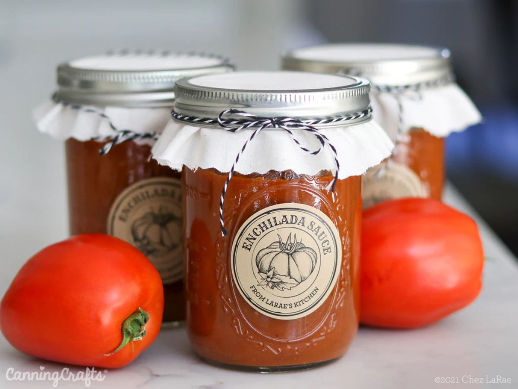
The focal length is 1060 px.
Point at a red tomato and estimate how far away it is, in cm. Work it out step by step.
Position in the image: (417, 262)
Endpoints: (377, 326), (451, 208)
Apparent span = sqrt((451 - 377)^2 + (326 - 208)^2) = 139 px
Actual span: about 7.0 cm
Distance = focal length * actual span / apparent span = 1060 * 7.0 / 139 = 53.4 cm
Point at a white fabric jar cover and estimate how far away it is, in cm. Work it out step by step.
Position in the image: (272, 140)
Endpoints: (168, 123), (383, 132)
Apparent span = sqrt((383 - 168)^2 + (132 - 123)^2) = 215 px
Actual span: about 9.7 cm
Distance = focal length * actual span / apparent span = 1060 * 9.7 / 215 = 47.8 cm
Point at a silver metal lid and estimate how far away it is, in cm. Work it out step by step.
Position in the image: (272, 94)
Endpoints: (175, 93), (368, 94)
Apparent span = sqrt((368 - 175)^2 + (94 - 93)^2) = 193 px
Actual span: about 8.8 cm
Distance = focal length * actual span / apparent span = 1060 * 8.8 / 193 = 48.3 cm
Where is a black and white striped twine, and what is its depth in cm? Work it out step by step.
Position in the image: (271, 124)
Endpoints: (176, 119), (368, 114)
Apparent span = sqrt((368 - 176)^2 + (119 - 114)^2) = 192 px
Actual span: about 8.6 cm
Distance = focal length * actual span / apparent span = 1060 * 8.6 / 192 = 47.5 cm
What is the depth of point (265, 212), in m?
0.479
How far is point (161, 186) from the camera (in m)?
0.544
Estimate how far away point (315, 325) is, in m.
0.498
